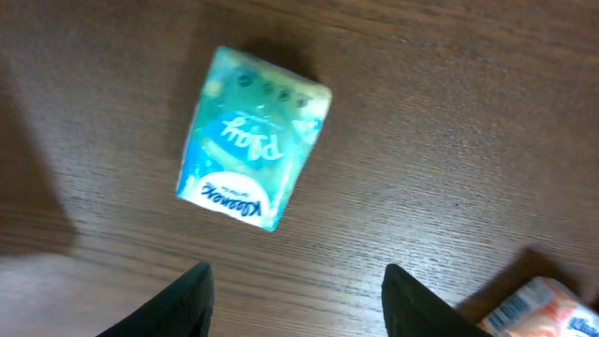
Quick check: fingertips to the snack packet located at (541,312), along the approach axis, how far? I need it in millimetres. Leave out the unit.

57

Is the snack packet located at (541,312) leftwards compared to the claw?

no

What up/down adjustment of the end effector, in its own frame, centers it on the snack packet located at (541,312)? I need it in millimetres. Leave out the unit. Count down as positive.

+82

